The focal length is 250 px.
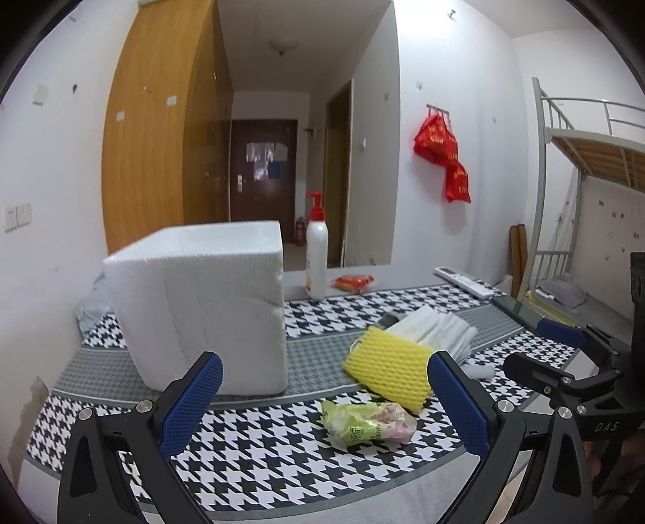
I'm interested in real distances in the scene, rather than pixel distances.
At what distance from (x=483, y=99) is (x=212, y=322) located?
2.306 meters

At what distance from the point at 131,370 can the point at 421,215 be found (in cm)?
164.1

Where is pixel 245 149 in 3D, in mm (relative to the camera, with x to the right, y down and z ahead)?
(-1213, -2002, 3301)

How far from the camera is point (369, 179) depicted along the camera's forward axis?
1748 mm

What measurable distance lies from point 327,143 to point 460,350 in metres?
2.863

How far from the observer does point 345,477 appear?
16.0 cm

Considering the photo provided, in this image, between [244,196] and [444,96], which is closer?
[444,96]

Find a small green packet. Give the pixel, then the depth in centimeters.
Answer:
(369, 423), 18.4 centimeters

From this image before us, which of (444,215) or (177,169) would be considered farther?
(444,215)

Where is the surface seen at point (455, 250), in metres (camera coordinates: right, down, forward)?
(1.000, -0.221, 1.693)

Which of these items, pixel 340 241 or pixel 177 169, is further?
pixel 340 241

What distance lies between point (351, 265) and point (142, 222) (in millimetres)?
1711

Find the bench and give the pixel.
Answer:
(258, 452)

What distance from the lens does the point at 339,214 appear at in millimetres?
2909

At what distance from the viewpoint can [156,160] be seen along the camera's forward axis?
105.1cm

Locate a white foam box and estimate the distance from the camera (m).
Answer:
(198, 306), 0.195 m

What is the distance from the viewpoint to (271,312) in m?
0.212

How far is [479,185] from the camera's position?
1.552 meters

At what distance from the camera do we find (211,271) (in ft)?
0.613

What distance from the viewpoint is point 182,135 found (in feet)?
3.432
